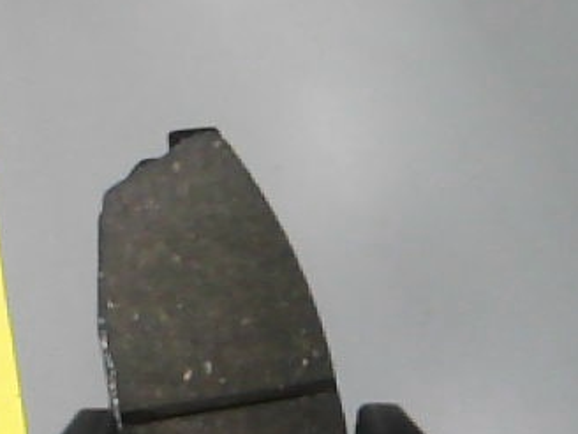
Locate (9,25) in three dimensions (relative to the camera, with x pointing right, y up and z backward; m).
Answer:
(-0.480, 0.329, -1.488)

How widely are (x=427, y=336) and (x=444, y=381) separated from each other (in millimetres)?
73

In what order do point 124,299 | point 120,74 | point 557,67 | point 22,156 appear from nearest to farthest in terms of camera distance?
1. point 124,299
2. point 22,156
3. point 120,74
4. point 557,67

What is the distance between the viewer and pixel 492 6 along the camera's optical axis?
5.740 feet

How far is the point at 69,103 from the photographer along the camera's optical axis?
1.398 m

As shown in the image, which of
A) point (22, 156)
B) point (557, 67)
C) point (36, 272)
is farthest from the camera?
point (557, 67)

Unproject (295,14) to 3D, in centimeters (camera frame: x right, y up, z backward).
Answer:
(1.0, 37.5, -163.5)

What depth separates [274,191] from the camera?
1343mm

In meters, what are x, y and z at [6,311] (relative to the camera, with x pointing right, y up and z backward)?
(-0.379, -0.126, -1.144)

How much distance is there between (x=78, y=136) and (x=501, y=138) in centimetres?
71.5

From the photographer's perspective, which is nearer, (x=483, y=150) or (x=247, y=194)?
(x=247, y=194)

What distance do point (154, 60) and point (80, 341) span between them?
559 mm

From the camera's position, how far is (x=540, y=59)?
5.491ft

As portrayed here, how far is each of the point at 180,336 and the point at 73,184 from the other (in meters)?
1.208

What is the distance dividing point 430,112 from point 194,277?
143.7 cm

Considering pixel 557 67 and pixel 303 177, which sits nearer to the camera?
pixel 303 177

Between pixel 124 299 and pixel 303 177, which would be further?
pixel 303 177

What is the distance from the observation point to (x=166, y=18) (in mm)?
1567

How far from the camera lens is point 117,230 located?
5.56 inches

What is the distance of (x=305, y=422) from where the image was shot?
105mm

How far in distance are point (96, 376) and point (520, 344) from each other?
1.983ft

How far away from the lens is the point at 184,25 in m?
1.561

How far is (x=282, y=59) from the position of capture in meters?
1.552
